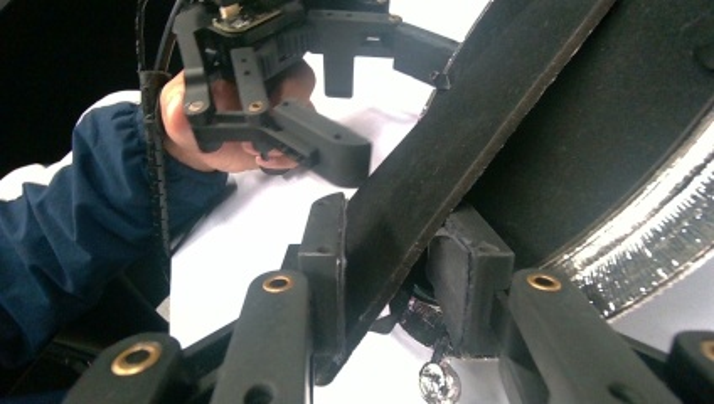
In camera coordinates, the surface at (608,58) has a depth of nine centimetres.
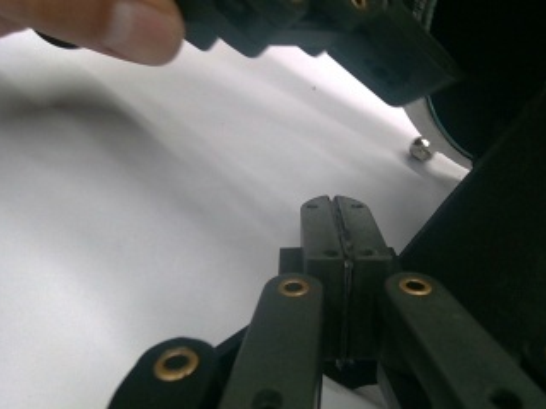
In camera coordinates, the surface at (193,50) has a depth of twenty-one centimetres.
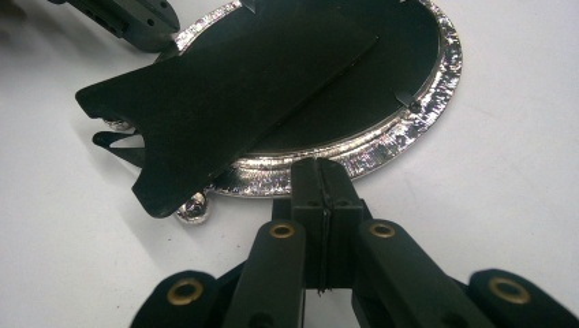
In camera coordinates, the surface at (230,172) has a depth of eleven centimetres.
